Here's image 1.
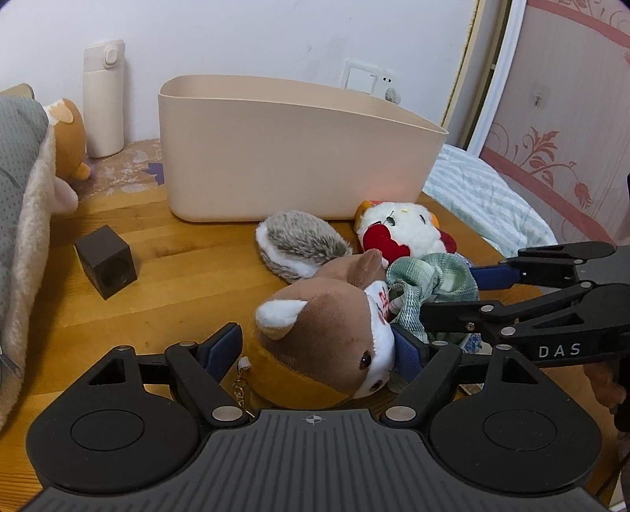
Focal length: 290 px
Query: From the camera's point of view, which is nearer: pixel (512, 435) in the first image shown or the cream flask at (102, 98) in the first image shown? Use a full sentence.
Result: Between pixel (512, 435) in the first image shown and the cream flask at (102, 98) in the first image shown, the one that comes first in depth is pixel (512, 435) in the first image shown.
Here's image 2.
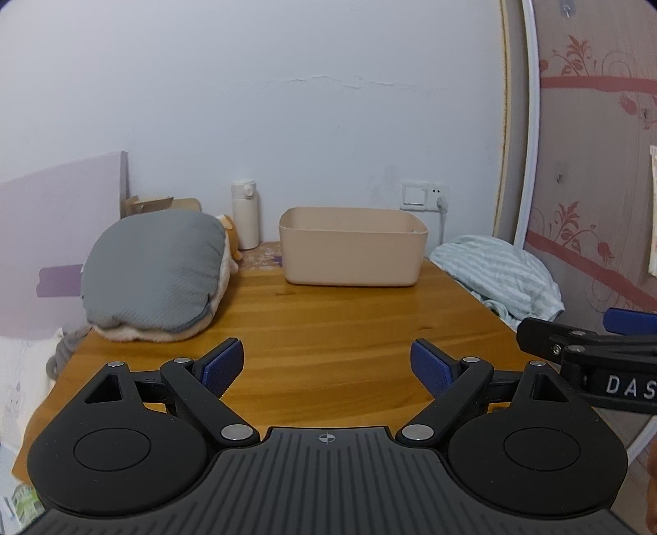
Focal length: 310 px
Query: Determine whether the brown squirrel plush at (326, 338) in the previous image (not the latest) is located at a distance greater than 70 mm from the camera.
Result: Yes.
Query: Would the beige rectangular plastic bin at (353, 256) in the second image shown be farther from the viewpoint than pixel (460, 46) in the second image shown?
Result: No.
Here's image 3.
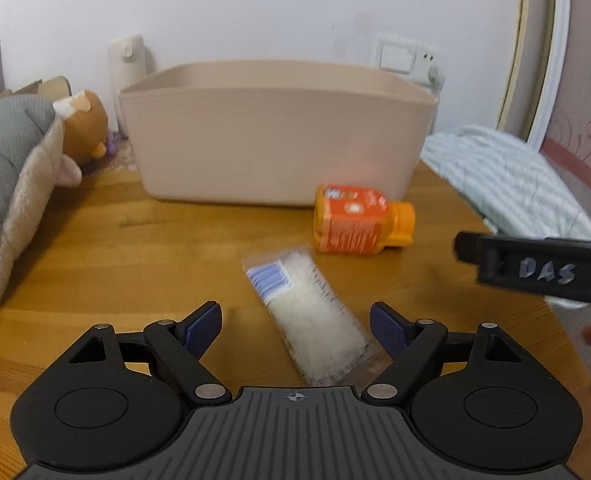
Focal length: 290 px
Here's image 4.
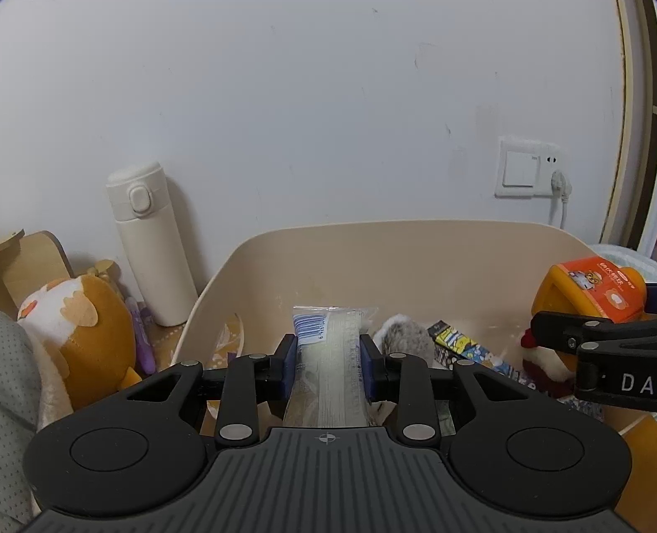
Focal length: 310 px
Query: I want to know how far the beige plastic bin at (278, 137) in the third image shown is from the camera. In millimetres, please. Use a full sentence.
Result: The distance between the camera and the beige plastic bin at (278, 137) in the third image shown comes out to 218 mm.
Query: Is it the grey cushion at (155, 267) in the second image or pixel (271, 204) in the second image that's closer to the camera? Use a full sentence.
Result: Between pixel (271, 204) in the second image and the grey cushion at (155, 267) in the second image, the nearer to the camera turns out to be the grey cushion at (155, 267) in the second image.
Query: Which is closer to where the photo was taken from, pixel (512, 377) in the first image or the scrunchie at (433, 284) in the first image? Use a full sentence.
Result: Comparing pixel (512, 377) in the first image with the scrunchie at (433, 284) in the first image, the nearer to the camera is pixel (512, 377) in the first image.
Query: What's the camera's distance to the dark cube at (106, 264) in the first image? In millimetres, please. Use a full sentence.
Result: The dark cube at (106, 264) in the first image has a depth from the camera of 160 mm.
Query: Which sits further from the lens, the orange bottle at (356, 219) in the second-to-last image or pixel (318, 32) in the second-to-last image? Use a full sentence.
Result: Of pixel (318, 32) in the second-to-last image and the orange bottle at (356, 219) in the second-to-last image, the more distant from the viewpoint is pixel (318, 32) in the second-to-last image.
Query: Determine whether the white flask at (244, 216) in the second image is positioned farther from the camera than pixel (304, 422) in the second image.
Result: Yes.
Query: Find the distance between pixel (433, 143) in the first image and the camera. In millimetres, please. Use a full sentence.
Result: Seen from the camera, pixel (433, 143) in the first image lies at a depth of 266 mm.
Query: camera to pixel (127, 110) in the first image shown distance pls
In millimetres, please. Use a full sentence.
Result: In camera coordinates, pixel (127, 110) in the first image shown has a depth of 362 mm.
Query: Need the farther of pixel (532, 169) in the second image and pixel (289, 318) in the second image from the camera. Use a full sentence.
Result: Looking at pixel (532, 169) in the second image and pixel (289, 318) in the second image, the one further back is pixel (532, 169) in the second image.
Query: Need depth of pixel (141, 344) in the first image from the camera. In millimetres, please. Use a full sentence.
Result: The camera is separated from pixel (141, 344) in the first image by 154 mm.
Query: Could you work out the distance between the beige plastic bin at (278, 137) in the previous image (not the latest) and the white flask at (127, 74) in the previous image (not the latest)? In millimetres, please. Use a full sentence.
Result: The Euclidean distance from the beige plastic bin at (278, 137) in the previous image (not the latest) to the white flask at (127, 74) in the previous image (not the latest) measures 344 mm.
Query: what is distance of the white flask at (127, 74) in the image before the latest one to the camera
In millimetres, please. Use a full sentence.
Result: The z-distance from the camera to the white flask at (127, 74) in the image before the latest one is 356 mm.
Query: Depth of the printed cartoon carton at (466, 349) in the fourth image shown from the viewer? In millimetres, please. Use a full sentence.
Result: The distance between the camera and the printed cartoon carton at (466, 349) in the fourth image shown comes out to 241 mm.
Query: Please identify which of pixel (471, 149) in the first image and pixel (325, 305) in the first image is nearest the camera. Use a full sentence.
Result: For pixel (471, 149) in the first image versus pixel (325, 305) in the first image, closer to the camera is pixel (325, 305) in the first image.
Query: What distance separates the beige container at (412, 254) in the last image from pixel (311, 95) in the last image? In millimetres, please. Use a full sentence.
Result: The direct distance between the beige container at (412, 254) in the last image and pixel (311, 95) in the last image works out to 196 mm.
